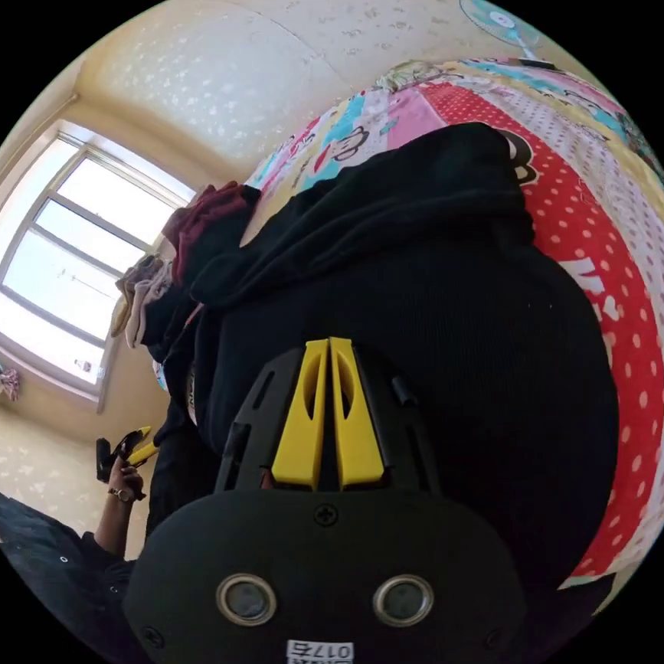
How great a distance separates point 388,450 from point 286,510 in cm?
3.7

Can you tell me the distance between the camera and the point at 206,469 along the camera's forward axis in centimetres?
29.2

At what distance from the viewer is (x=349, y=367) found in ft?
0.323

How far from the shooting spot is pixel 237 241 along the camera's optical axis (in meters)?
0.502

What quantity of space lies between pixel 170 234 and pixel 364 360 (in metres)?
0.550

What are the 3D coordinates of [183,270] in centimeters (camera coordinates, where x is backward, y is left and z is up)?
(-46.7, 38.5, 16.8)

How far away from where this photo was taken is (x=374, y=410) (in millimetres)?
76

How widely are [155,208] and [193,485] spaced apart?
1.913 meters

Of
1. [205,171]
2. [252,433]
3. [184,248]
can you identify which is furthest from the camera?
[205,171]

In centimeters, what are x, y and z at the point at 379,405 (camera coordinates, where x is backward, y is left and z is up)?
(-7.8, -1.9, -2.8)

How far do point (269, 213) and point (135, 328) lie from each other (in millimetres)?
498

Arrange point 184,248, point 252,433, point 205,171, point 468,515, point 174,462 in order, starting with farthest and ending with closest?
point 205,171 → point 184,248 → point 174,462 → point 252,433 → point 468,515

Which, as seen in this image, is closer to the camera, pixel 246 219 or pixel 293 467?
pixel 293 467

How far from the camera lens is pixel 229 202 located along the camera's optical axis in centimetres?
48.8

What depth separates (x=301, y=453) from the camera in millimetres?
61

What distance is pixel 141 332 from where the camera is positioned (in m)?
0.480

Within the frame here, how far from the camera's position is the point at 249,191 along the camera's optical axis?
56.2cm

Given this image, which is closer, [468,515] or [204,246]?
[468,515]

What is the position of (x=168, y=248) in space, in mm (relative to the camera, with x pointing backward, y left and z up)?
(-1149, 1110, 597)

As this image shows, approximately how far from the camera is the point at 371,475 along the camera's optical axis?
0.056m

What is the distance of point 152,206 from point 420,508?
207.3 centimetres

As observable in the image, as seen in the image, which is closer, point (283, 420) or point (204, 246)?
point (283, 420)

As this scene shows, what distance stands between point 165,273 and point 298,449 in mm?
754
